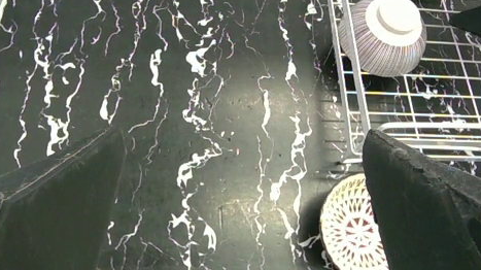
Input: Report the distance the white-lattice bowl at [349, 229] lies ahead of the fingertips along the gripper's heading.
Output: Still 0.082 m.
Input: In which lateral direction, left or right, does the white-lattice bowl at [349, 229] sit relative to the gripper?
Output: Hmm, right.
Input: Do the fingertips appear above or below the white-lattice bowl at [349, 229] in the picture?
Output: The fingertips appear above the white-lattice bowl at [349, 229] in the picture.
